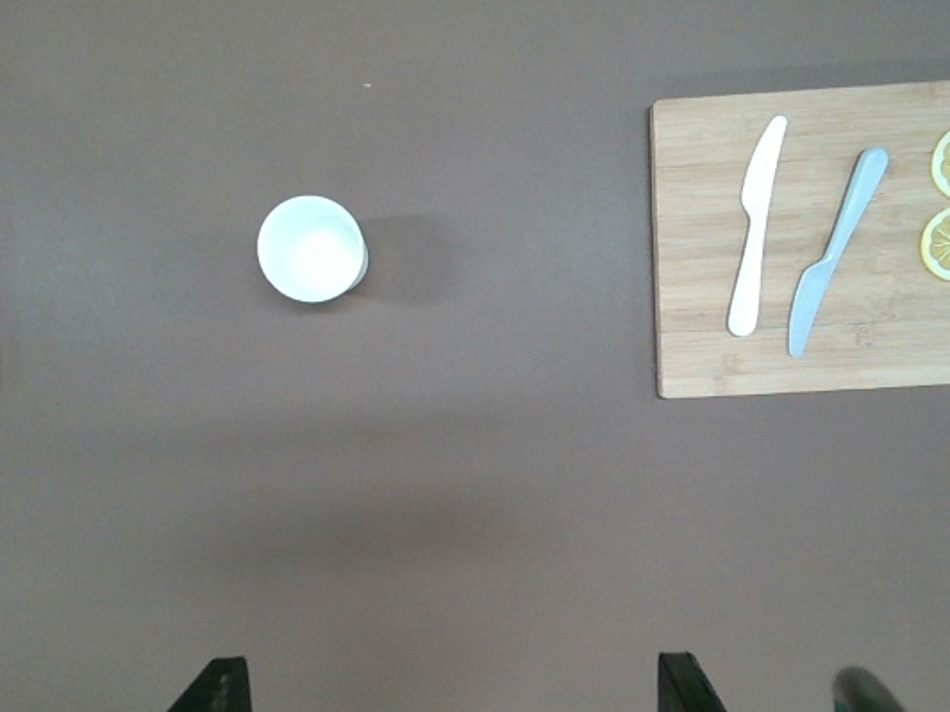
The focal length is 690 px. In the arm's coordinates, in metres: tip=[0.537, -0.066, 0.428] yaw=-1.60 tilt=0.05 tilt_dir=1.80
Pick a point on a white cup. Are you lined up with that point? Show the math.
White cup: pixel (309, 241)
Where the gripper would land: (506, 417)
Gap right in the picture ≈ -0.150 m
Gap up in the picture ≈ 0.146 m
Picture right, in the arm's axes = (cos(yaw), sin(yaw)) = (cos(-1.60), sin(-1.60)) = (-0.029, -1.000)
Picture up, in the arm's axes = (-sin(yaw), cos(yaw)) = (1.000, -0.029)
Move = gap right * picture right + gap up * picture up = -0.150 * (-0.029, -1.000) + 0.146 * (1.000, -0.029) = (0.150, 0.146) m
New position = tip + move = (0.537, -0.066) + (0.150, 0.146) = (0.687, 0.080) m
Length of the move = sqrt(0.150^2 + 0.146^2) = 0.209 m
Lined up (within 0.02 m)? 0.209 >= 0.02, so no
